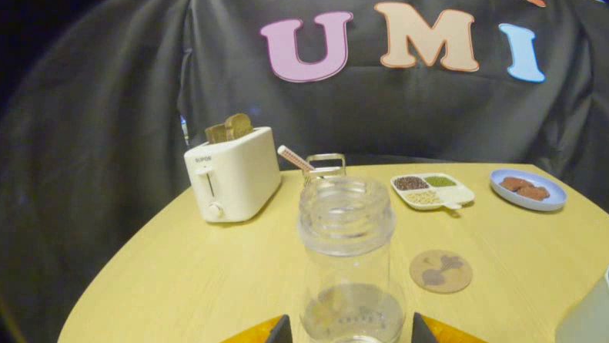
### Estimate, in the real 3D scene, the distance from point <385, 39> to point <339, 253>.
31.0 inches

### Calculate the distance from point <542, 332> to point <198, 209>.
25.0 inches

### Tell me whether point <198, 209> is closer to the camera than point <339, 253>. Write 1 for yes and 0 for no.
0

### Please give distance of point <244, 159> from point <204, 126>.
18.8 inches

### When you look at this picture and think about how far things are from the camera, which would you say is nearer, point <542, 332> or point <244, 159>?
point <542, 332>

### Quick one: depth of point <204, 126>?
31.2 inches

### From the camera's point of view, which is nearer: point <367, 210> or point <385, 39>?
point <367, 210>

